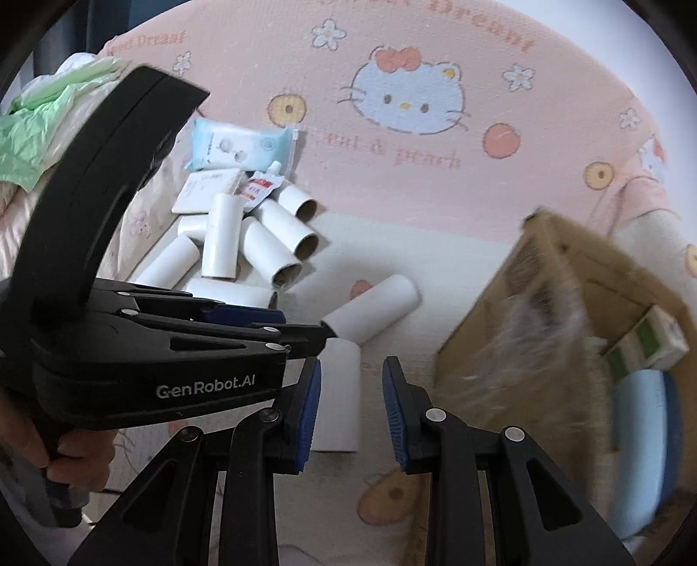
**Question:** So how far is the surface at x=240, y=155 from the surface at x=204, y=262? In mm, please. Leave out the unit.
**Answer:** 210

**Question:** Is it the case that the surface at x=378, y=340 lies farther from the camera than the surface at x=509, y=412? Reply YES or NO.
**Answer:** YES

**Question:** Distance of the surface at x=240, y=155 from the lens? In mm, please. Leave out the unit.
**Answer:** 378

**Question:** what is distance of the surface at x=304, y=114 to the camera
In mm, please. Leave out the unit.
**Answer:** 351

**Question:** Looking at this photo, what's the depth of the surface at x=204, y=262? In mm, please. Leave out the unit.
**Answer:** 290

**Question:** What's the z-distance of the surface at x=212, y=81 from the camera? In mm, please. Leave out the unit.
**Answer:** 315

